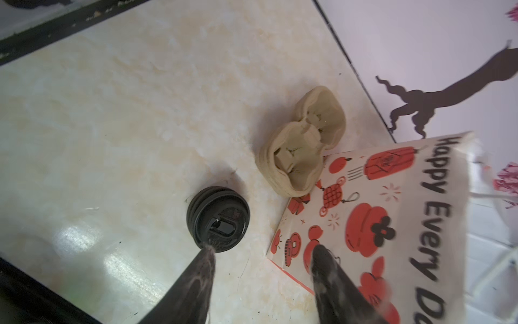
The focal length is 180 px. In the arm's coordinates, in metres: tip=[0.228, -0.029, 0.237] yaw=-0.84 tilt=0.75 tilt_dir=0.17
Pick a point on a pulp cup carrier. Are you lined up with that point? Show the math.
Pulp cup carrier: pixel (299, 146)
Spot straight below the gripper: (202, 213)
Offset right in the picture ≈ 0.168 m
Offset up in the picture ≈ 0.101 m
Picture right, in the arm's axes = (cos(yaw), sin(yaw)) = (cos(-0.84), sin(-0.84)) = (0.667, -0.745)
Picture up, in the arm's axes = (-sin(yaw), cos(yaw)) = (0.745, 0.667)
Move = offset right × picture right + offset up × picture up = 0.168 × (0.667, -0.745) + 0.101 × (0.745, 0.667) = (0.187, -0.058) m
New position = tip + move = (0.228, -0.029) + (0.187, -0.058) = (0.415, -0.087) m
Length of the move = √(0.187² + (-0.058)²) = 0.196 m
Lined up (within 0.02 m)? 0.196 ≥ 0.02, so no
